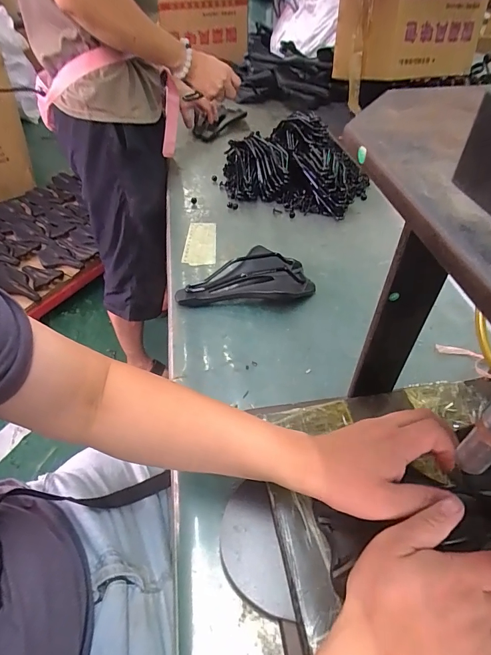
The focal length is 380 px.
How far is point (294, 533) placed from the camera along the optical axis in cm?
37.0

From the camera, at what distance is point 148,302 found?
109.5 centimetres

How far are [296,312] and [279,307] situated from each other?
0.096 ft

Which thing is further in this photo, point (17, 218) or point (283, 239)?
point (17, 218)

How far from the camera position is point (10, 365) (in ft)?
0.937

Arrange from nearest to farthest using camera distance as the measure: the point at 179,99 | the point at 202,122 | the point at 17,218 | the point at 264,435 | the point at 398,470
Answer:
the point at 398,470, the point at 264,435, the point at 179,99, the point at 202,122, the point at 17,218

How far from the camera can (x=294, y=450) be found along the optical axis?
35.4cm

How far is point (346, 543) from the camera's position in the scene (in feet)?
1.175

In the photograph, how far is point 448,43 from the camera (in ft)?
3.634

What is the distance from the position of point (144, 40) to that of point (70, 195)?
1.453 m

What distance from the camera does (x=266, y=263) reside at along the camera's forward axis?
0.666 metres

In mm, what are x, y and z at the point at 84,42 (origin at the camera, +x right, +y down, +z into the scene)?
(-294, -520, 698)

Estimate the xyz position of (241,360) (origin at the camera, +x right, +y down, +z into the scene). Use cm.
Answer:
(-0.5, 4.8, 56.2)

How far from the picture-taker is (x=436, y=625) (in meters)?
0.269

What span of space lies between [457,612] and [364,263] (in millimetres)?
579

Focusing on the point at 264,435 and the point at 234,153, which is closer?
the point at 264,435

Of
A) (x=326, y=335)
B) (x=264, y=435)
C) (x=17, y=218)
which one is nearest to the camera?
(x=264, y=435)

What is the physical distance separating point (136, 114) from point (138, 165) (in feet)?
0.341

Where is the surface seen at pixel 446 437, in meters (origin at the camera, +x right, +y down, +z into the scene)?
(0.183, 0.101, 0.350)

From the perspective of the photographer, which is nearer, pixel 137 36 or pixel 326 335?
pixel 326 335

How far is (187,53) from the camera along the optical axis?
0.747 meters

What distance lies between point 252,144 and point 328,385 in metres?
0.644

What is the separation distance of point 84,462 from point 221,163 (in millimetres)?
800
